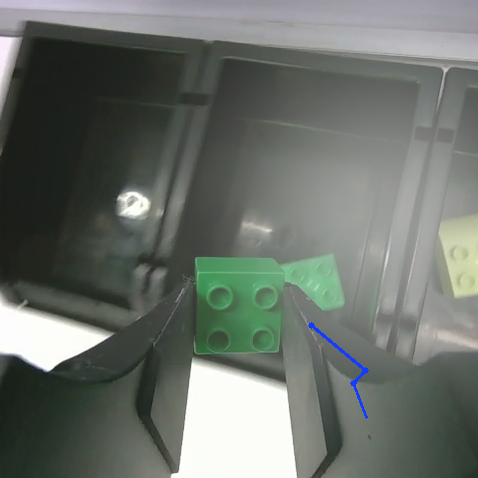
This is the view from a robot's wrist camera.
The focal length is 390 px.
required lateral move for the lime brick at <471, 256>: right
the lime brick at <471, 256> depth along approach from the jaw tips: 2 inches
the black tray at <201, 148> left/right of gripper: left
